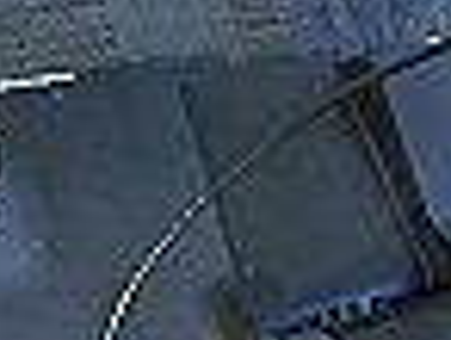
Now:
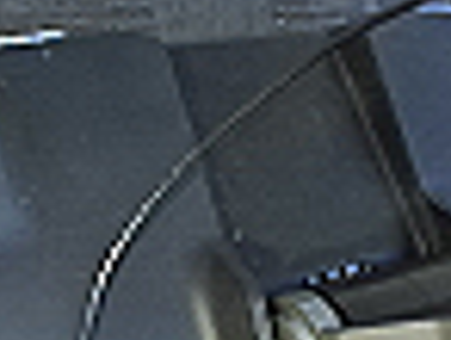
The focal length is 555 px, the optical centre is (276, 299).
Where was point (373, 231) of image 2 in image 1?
[384, 267]
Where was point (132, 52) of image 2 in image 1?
[145, 91]
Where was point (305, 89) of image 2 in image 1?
[315, 123]
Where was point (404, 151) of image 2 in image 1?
[414, 186]
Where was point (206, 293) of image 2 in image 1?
[219, 335]
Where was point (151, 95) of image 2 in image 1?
[163, 134]
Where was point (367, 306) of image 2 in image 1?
out of view
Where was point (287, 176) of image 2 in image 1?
[297, 211]
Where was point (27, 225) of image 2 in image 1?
[41, 268]
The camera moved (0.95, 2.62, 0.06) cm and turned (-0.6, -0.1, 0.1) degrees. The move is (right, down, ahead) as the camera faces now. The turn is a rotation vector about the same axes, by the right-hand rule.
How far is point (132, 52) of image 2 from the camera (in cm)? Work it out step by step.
In image 1: (145, 91)
Lens distortion: small
Without the rotation = (145, 91) rotated by (0.6, 0.1, -0.1) degrees = (145, 85)
Disparity in y = 85 - 52 = 33 px
Pixels from centre = 85 - 299 = -214 px
Depth = (focal length * move down - pixels from centre * move ahead) / disparity = (555 * 2.62 - (-214) * 0.06) / 33 = (1454.1 - (-12.84)) / 33 = 1466.94 / 33 = 44.5 cm
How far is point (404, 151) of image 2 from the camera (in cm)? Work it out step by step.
In image 1: (414, 186)
Lens distortion: small
Without the rotation = (414, 186) rotated by (0.6, 0.1, -0.1) degrees = (415, 180)
Disparity in y = 180 - 151 = 29 px
Pixels from centre = 180 - 299 = -119 px
Depth = (focal length * move down - pixels from centre * move ahead) / disparity = (555 * 2.62 - (-119) * 0.06) / 29 = (1454.1 - (-7.14)) / 29 = 1461.24 / 29 = 50.4 cm
